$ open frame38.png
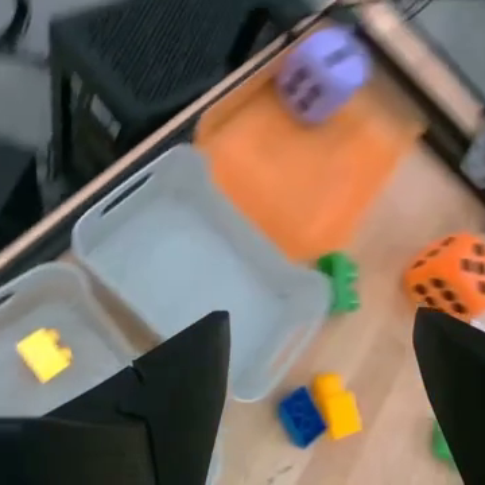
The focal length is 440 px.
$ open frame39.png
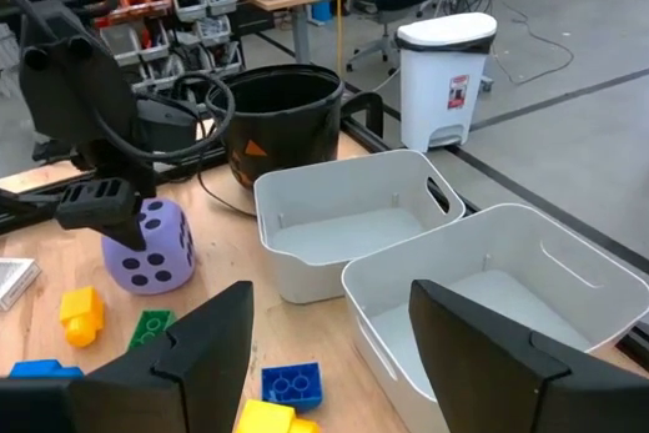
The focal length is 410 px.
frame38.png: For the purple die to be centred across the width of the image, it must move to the left.
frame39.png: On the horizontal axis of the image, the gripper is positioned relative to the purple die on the right.
